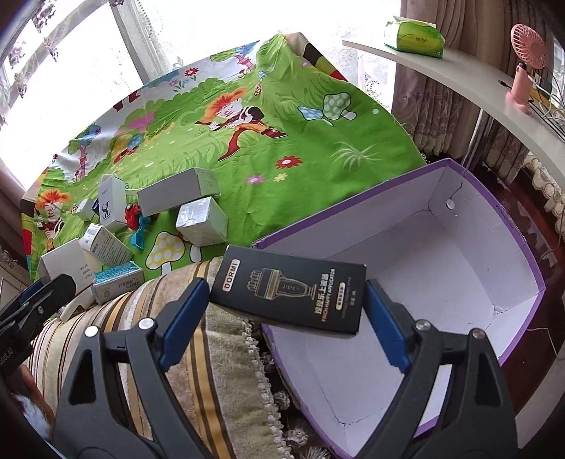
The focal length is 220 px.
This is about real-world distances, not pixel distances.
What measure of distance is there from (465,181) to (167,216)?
16.88 inches

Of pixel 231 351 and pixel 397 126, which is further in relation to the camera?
pixel 397 126

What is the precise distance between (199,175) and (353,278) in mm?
190

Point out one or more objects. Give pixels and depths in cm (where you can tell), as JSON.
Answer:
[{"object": "curved white shelf", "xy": [458, 70]}, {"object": "green tissue pack", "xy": [413, 38]}, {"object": "silvery foil-faced box", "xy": [201, 221], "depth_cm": 20.0}, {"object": "pink hand fan", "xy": [526, 63]}]

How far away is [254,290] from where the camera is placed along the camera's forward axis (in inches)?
4.29

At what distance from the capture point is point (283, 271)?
114 mm

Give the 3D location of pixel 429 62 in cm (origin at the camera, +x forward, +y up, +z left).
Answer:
(28.4, 32.4, -29.5)

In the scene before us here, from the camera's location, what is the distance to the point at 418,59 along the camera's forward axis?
297mm

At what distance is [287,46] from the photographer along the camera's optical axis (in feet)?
1.109

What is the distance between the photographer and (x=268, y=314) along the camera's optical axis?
0.330ft

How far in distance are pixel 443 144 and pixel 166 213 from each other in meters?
1.268

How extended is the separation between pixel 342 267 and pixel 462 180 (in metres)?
0.264

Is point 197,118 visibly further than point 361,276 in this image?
Yes

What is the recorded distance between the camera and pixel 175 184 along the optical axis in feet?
0.712

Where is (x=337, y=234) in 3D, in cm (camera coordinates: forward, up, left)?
(26.4, -1.8, -6.3)

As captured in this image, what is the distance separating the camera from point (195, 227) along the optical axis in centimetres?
20.5

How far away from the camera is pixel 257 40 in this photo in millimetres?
505

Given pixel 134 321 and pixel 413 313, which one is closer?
pixel 134 321
